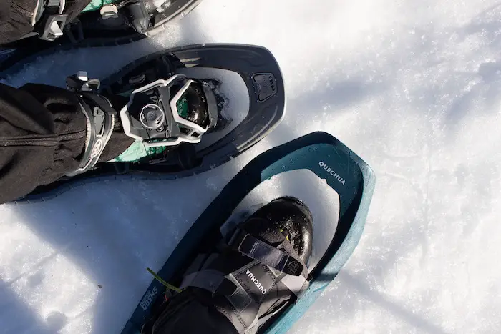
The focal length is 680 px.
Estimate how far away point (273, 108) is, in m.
1.116
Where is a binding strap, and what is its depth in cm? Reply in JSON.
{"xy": [95, 129], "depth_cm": 93.9}
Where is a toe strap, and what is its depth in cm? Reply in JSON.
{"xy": [268, 255], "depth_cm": 104.5}
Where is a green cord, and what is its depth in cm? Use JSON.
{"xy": [164, 282], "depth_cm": 108.5}
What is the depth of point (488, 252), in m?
1.171
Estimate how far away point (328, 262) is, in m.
1.077
